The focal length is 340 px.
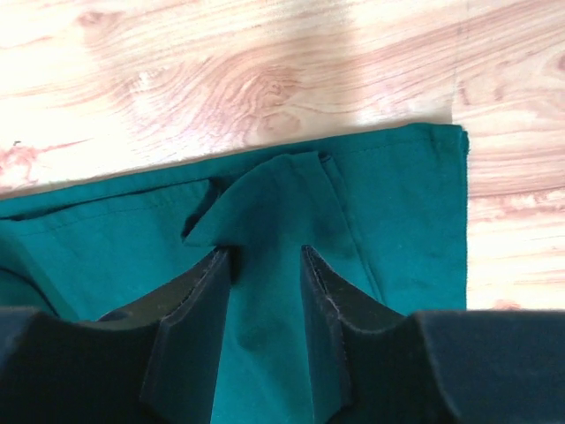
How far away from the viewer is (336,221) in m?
0.151

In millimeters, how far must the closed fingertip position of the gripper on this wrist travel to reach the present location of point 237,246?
17

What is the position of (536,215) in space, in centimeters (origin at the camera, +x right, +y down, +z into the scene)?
(10.9, 0.3, 14.4)

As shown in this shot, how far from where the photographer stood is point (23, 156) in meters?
0.154

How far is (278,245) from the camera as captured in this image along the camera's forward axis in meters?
0.159

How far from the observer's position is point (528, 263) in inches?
6.08

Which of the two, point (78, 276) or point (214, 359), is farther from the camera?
point (78, 276)

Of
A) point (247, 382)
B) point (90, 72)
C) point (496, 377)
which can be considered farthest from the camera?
point (247, 382)

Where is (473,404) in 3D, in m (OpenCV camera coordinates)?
(0.017, 0.017, 0.029)

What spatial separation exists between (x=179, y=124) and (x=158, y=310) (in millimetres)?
87

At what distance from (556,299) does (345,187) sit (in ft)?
0.384

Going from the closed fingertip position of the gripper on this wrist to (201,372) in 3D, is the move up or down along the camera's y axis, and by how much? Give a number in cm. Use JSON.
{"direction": "down", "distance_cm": 2.6}

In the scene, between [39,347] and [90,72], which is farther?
[90,72]

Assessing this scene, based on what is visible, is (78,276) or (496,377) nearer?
(496,377)

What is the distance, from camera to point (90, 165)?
0.153 m

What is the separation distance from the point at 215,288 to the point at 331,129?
75 mm

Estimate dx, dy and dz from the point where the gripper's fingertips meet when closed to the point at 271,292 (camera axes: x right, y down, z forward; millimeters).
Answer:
(2, 22, 22)

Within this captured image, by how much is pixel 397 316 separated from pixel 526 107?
103 millimetres

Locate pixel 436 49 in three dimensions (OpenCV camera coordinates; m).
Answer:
(0.056, -0.057, 0.121)

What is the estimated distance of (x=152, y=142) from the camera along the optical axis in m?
0.146

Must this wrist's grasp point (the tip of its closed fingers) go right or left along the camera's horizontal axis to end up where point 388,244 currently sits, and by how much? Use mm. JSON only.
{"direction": "right", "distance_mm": 55}

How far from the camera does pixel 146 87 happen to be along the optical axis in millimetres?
136

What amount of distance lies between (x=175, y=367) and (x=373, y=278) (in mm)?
113

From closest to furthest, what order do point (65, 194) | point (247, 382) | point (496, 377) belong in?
point (496, 377) → point (65, 194) → point (247, 382)

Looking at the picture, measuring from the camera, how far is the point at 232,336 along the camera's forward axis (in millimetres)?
185

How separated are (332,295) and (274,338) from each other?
105 mm

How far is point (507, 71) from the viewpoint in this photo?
0.122 m
